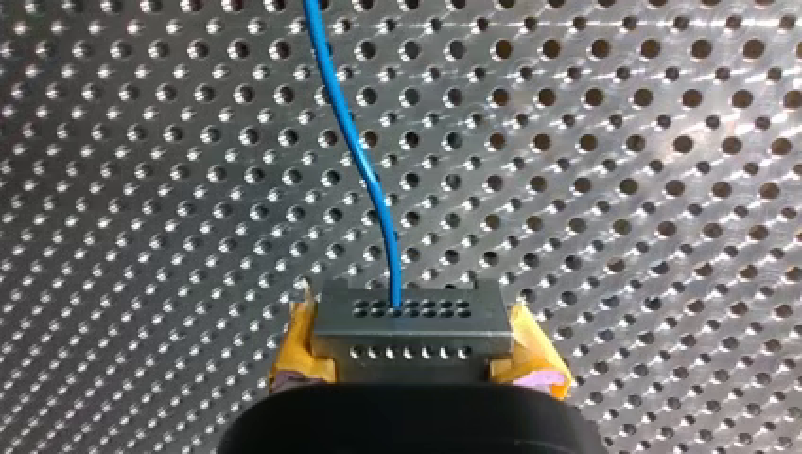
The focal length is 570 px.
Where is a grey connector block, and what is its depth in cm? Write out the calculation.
Pixel: (430, 341)
Endpoints: (313, 331), (509, 331)
Apparent size = 509 − 313 = 196 px
True size ≈ 4.4 cm
Depth = focal length × true size / apparent size = 570 × 4.4 / 196 = 12.8 cm
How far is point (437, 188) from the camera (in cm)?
27.7
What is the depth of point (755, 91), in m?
0.238
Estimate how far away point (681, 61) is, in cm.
23.8
